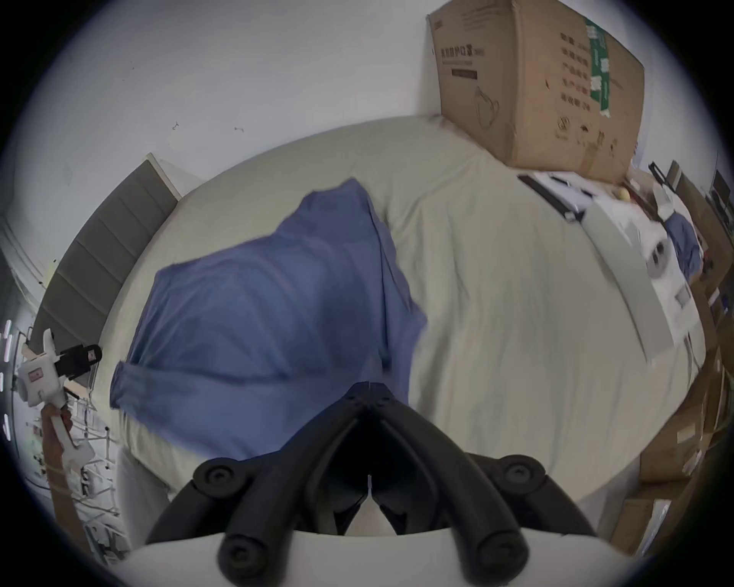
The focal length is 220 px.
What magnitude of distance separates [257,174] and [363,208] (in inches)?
21.37

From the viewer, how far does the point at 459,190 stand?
1.155 ft

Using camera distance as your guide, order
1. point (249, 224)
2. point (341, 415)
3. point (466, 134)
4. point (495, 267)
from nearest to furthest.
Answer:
point (341, 415) → point (495, 267) → point (249, 224) → point (466, 134)

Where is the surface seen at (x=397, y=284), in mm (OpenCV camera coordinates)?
(35, -12, 250)

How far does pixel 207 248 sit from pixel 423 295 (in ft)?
1.625

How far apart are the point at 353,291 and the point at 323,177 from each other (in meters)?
0.364

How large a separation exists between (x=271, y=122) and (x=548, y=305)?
1148mm

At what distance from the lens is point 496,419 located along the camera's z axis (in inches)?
6.47

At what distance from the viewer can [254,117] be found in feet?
2.246

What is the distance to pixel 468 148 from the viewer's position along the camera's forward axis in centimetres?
46.0

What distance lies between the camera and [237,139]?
2.477 feet

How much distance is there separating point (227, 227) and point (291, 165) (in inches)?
11.72

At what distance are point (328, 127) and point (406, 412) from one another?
1.069m

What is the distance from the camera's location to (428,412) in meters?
0.184

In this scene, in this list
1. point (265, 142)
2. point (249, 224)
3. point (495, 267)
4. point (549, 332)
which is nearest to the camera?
point (549, 332)

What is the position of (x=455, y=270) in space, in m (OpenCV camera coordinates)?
(0.112, -0.030, 0.260)

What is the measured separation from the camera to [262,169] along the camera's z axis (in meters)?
0.647

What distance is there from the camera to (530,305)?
216 mm

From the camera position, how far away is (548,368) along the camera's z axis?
0.174 m

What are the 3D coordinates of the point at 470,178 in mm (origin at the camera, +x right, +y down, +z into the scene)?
(211, -236, 371)

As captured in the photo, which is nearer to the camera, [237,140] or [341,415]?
[341,415]

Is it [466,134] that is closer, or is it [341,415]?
[341,415]

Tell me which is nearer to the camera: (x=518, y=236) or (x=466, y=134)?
(x=518, y=236)
